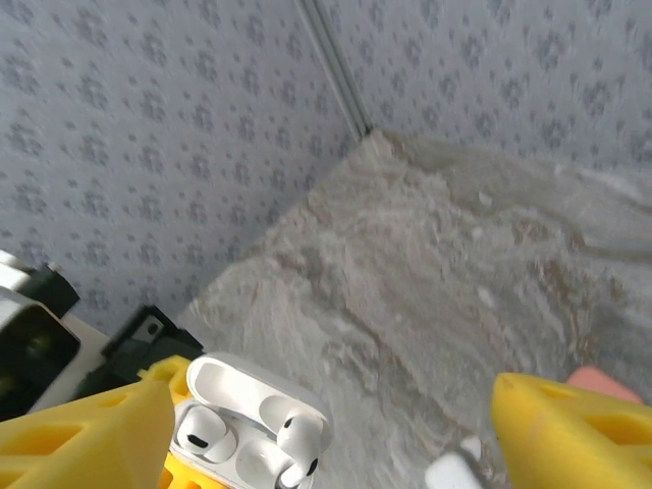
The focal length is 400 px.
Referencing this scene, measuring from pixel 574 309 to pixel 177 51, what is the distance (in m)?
0.68

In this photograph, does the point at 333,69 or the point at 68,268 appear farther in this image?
the point at 333,69

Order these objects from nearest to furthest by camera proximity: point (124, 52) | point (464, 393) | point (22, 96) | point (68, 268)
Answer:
point (464, 393), point (22, 96), point (124, 52), point (68, 268)

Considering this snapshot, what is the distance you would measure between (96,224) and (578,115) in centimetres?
75.1

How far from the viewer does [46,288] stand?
0.576ft

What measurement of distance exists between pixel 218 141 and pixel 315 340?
41.4 centimetres

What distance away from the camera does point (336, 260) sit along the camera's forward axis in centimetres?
65.4

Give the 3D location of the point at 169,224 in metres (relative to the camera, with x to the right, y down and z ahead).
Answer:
(-0.292, -0.036, 0.731)

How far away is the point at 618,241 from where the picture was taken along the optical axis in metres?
0.47

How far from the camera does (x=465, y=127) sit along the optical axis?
0.71 m

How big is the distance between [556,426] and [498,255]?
19.68 inches

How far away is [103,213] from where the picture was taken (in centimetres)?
65.5

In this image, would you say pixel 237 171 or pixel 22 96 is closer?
pixel 22 96

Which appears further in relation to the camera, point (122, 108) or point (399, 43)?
point (399, 43)

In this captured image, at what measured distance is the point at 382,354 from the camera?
50.6 cm

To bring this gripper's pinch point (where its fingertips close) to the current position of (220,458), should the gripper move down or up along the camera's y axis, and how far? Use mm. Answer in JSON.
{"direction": "down", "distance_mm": 41}

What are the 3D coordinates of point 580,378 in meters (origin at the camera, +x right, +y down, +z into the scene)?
(0.243, 0.130, 0.380)

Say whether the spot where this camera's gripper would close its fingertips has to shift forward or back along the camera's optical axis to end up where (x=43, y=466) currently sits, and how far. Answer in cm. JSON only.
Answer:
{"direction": "back", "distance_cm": 3.6}

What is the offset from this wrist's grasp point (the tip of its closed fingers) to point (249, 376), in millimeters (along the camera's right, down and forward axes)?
(-29, 12, 49)

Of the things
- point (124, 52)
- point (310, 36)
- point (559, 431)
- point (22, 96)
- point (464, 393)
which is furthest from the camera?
point (310, 36)

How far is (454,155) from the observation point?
70.7 centimetres

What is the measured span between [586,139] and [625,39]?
146mm

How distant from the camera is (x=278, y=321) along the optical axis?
617mm

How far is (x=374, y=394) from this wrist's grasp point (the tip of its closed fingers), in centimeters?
41.2

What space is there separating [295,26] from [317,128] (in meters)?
0.20

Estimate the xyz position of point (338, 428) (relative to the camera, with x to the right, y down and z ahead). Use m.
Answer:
(0.013, 0.217, 0.466)

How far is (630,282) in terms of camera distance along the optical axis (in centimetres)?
43.6
